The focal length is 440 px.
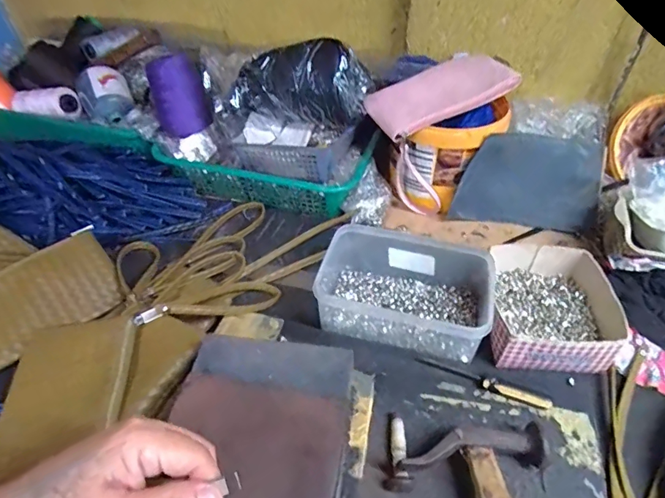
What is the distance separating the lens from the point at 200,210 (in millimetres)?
690

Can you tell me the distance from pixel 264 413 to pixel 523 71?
65.3 cm

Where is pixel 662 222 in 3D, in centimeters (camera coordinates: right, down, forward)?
(43.9, -3.5, 58.3)

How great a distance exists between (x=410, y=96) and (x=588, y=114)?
28.4 centimetres

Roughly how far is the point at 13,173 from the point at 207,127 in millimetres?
287

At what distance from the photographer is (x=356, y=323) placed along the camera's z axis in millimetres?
523

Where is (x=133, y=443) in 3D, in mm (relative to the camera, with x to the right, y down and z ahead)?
(-103, 101, 228)

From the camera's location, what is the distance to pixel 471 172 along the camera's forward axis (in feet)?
2.124

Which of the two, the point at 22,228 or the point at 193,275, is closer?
the point at 193,275

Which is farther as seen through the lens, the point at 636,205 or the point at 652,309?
the point at 636,205

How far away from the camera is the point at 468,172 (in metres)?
0.646

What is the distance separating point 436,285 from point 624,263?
0.242 m

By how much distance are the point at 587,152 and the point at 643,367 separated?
1.088 feet

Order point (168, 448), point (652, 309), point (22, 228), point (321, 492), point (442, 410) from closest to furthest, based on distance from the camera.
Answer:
point (168, 448), point (321, 492), point (442, 410), point (652, 309), point (22, 228)

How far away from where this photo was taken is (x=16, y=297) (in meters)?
0.536

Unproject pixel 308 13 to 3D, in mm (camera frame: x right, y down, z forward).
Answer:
(-46, -464, 864)

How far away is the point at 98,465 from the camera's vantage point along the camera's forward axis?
21.8 centimetres

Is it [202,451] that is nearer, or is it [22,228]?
[202,451]

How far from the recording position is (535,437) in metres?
0.385

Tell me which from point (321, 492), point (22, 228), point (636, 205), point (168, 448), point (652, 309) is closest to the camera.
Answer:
point (168, 448)

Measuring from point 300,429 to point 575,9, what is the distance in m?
0.677

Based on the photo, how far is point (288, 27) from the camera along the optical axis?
0.907m

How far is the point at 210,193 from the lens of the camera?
73.8 centimetres
